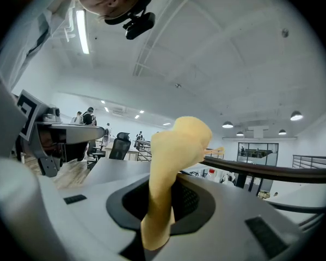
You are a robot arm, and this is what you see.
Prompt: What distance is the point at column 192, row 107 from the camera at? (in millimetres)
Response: 3947 millimetres

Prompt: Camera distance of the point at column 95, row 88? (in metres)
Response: 2.154 metres

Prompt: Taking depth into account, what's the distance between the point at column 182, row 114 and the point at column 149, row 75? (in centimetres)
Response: 224.6 centimetres

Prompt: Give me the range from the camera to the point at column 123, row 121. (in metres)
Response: 5.692 metres

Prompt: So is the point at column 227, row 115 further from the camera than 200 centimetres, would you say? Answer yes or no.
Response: yes

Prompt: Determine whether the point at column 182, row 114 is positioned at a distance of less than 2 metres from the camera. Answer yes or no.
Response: no

